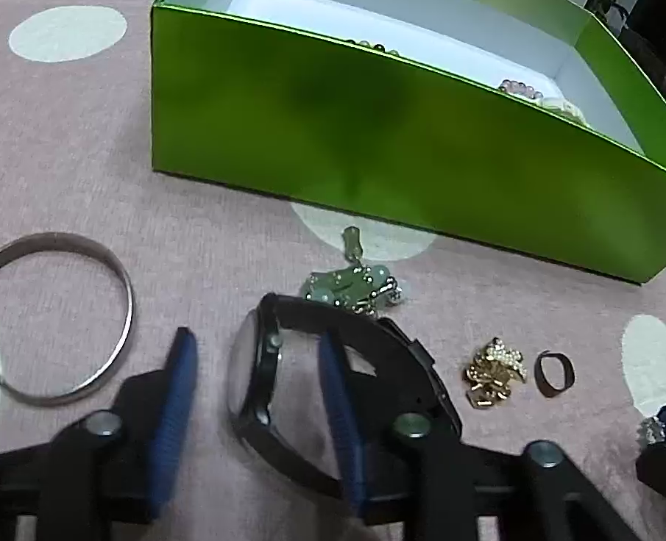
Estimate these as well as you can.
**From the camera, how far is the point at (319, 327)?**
around 0.138 m

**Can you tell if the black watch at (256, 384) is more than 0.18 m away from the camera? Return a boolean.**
false

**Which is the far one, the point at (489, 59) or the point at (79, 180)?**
the point at (489, 59)

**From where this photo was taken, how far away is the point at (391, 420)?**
around 0.087 m

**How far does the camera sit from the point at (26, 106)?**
around 0.165 m

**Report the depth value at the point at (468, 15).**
around 0.294 m

